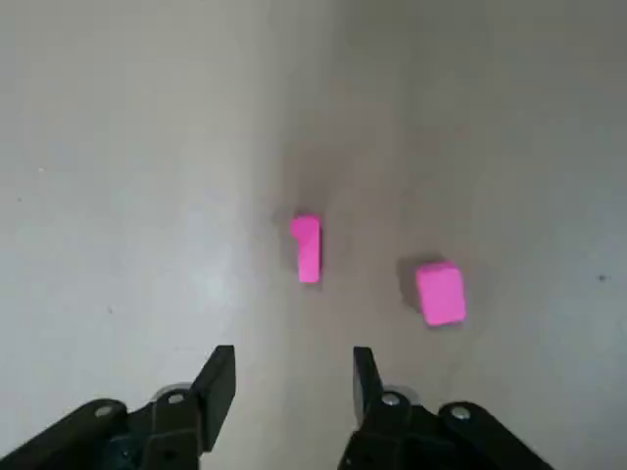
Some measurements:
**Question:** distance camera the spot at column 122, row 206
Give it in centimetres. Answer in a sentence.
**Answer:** From the viewpoint of this photo, the spot at column 122, row 206 is 22.5 cm away.

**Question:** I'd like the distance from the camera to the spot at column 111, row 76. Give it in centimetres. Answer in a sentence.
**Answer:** Measured from the camera, the spot at column 111, row 76 is 20.7 cm away.

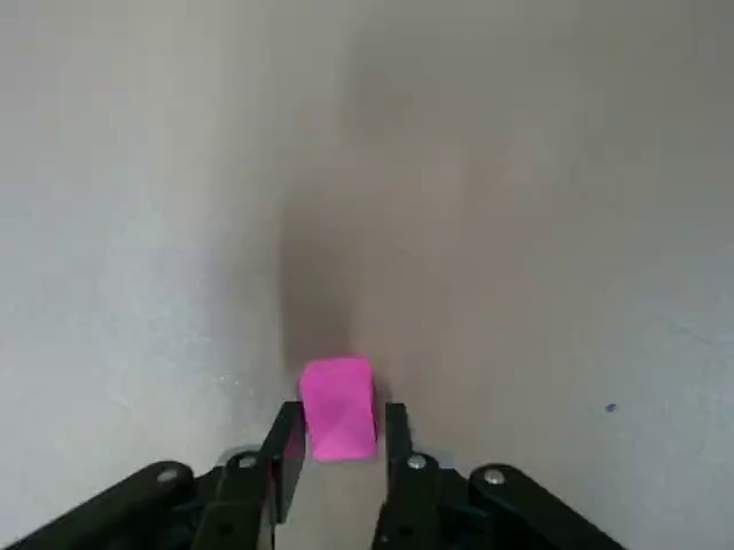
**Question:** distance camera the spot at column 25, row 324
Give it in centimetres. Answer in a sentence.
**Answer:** From the viewpoint of this photo, the spot at column 25, row 324 is 16.4 cm away.

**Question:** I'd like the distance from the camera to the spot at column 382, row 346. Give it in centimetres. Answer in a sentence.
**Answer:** Measured from the camera, the spot at column 382, row 346 is 15.8 cm away.

